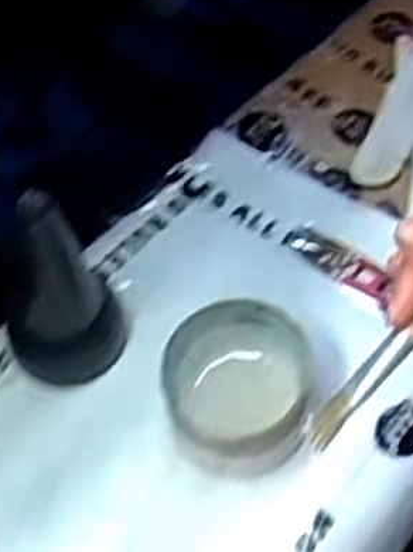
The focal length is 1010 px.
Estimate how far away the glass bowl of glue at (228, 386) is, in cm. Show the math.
Edges: (238, 298), (240, 475)
Physical size ≈ 10.0 cm
Size in the image = √((240 − 238)² + (475 − 298)²) = 177 px
Distance from the camera = focal length × physical size / size in the image = 1010 × 10.0 / 177 = 57.1 cm
